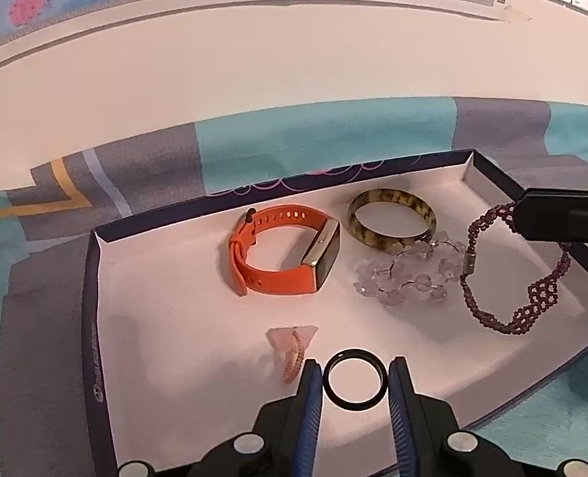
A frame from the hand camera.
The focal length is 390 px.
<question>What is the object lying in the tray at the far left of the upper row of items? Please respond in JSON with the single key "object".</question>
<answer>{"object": "orange wristband with a rectangular face"}</answer>
<question>Depth to the white tray at <150, 307>, please. (in mm)</question>
<answer>208 mm</answer>
<question>For this image, is the spot at pixel <328, 274> less than 420 mm away from the camera? (Y/N)</question>
<answer>Y</answer>
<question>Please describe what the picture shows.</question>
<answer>A black gripper holds a dark ring above a shallow, white-floored tray containing an orange wristband, a mottled bangle, a clear beaded bracelet and a small pink item, while a dark red beaded loop hangs from a black object at the right.</answer>
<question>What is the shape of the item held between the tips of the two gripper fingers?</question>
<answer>A circular ring.</answer>
